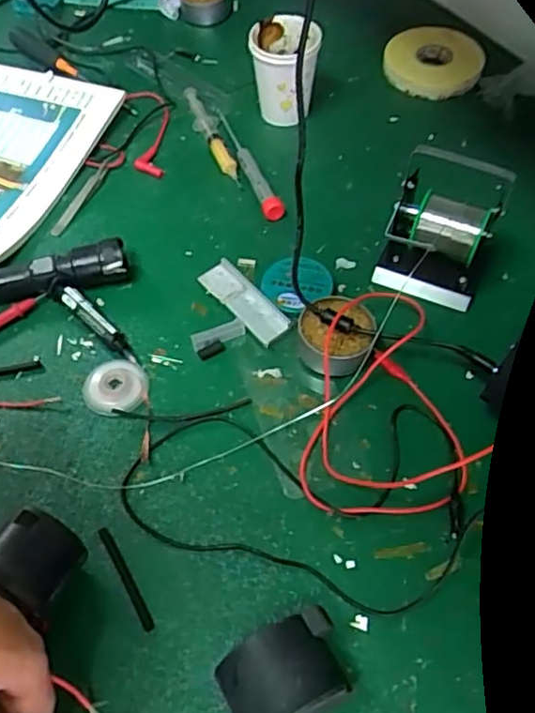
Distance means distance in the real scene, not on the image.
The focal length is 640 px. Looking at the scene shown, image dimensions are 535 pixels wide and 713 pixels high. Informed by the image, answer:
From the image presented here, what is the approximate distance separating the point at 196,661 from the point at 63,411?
226 millimetres

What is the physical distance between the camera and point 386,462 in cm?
49.9

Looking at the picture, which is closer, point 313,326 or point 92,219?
point 313,326

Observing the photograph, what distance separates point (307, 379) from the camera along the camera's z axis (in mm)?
541

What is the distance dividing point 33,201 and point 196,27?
0.376m

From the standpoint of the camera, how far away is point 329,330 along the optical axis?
527 mm

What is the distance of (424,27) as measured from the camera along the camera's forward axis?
0.800 meters

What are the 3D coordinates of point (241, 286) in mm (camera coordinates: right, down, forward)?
(-24, -64, 584)

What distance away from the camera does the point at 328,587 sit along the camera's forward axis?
44.6 cm

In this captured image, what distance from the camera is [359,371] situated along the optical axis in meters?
0.533

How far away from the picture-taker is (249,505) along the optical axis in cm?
47.9

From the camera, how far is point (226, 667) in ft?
1.202

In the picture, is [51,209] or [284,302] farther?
[51,209]

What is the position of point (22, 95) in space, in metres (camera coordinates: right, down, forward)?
(-0.289, -0.308, 0.753)

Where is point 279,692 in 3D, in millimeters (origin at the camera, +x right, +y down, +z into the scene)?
(6, 182, 344)

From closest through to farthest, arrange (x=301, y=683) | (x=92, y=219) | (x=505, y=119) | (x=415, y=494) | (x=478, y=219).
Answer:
(x=301, y=683), (x=415, y=494), (x=478, y=219), (x=92, y=219), (x=505, y=119)

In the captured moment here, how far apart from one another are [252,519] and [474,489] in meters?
0.169

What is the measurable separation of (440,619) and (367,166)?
467 mm

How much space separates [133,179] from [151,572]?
0.420 metres

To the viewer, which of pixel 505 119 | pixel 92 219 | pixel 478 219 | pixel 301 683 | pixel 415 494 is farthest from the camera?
pixel 505 119

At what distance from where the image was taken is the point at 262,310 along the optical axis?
0.571 m

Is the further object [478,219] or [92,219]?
[92,219]

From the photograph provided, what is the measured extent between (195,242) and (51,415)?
0.718ft
